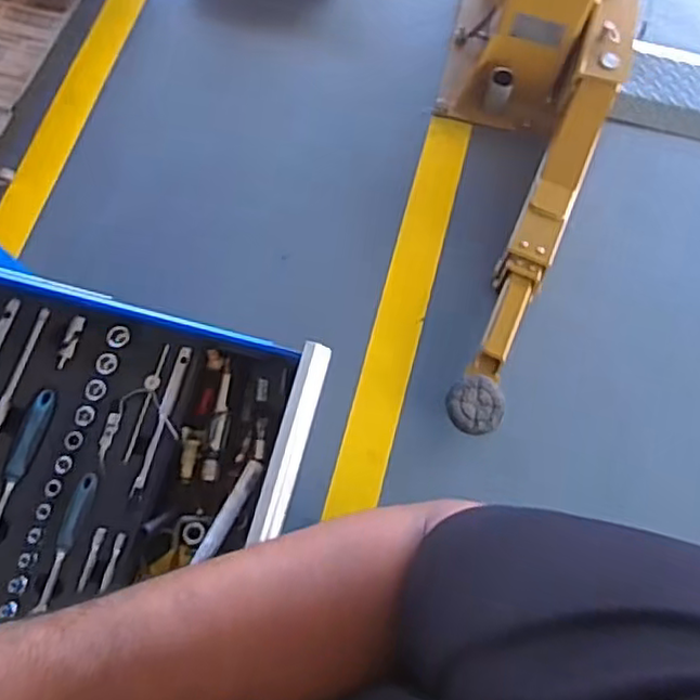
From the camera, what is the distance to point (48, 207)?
167.1 cm

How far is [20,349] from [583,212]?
1.504 m

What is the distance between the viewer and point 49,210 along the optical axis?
1.664m

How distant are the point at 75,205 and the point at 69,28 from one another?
0.535 m

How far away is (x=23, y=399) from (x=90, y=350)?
0.233 feet

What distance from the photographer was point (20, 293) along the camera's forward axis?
65.4 cm

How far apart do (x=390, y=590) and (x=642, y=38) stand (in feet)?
6.144

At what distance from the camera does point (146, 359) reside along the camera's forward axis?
2.083 feet

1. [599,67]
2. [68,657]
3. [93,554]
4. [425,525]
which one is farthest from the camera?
[599,67]

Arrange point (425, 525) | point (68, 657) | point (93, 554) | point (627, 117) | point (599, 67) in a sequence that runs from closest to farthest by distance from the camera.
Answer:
point (68, 657), point (425, 525), point (93, 554), point (599, 67), point (627, 117)

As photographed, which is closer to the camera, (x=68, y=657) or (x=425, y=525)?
(x=68, y=657)

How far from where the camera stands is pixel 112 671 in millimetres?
329

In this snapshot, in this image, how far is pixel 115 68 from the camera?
5.980 feet

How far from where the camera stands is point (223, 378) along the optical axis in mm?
644

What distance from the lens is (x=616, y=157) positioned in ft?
5.696

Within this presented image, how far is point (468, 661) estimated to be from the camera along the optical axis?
0.264 m

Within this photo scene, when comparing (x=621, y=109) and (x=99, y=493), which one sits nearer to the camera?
(x=99, y=493)

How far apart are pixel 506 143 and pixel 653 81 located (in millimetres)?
442

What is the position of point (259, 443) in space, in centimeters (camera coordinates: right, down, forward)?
(-8.2, 7.9, 63.6)

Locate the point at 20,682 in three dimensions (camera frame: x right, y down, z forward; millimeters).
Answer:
(-142, 139, 316)

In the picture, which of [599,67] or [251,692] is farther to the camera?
[599,67]

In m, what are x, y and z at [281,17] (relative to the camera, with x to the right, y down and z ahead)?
(-0.196, -0.947, 1.827)

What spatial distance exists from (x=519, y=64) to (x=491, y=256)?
1.556 ft
